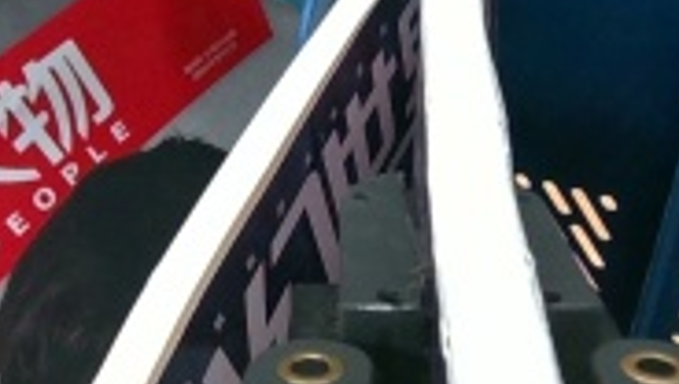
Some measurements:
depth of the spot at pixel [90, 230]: 236mm
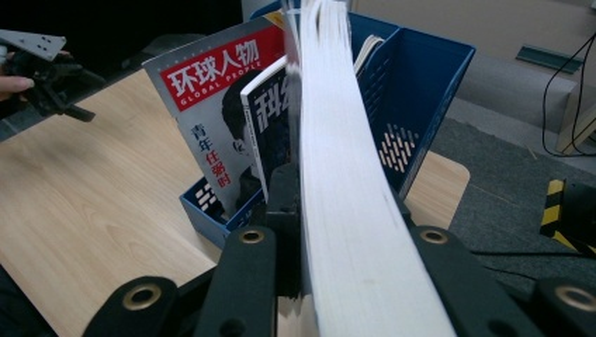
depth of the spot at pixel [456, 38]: 1397mm
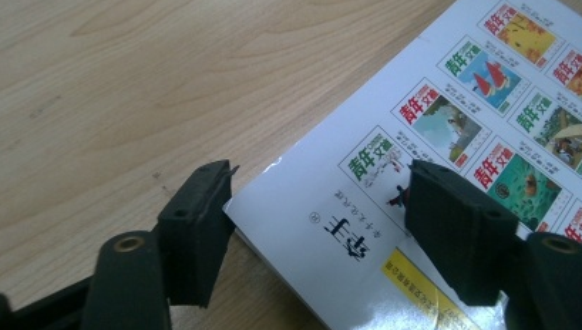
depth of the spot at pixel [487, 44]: 142mm
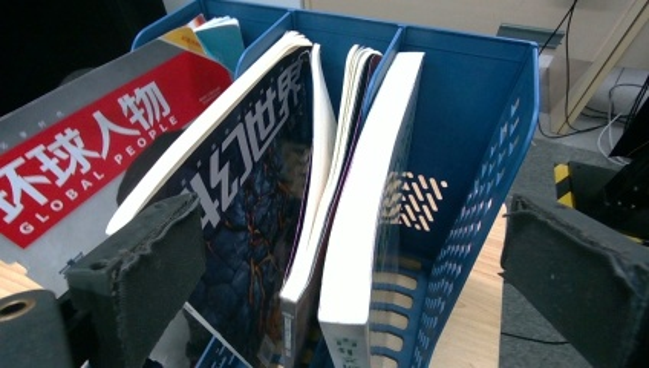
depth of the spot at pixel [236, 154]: 200mm
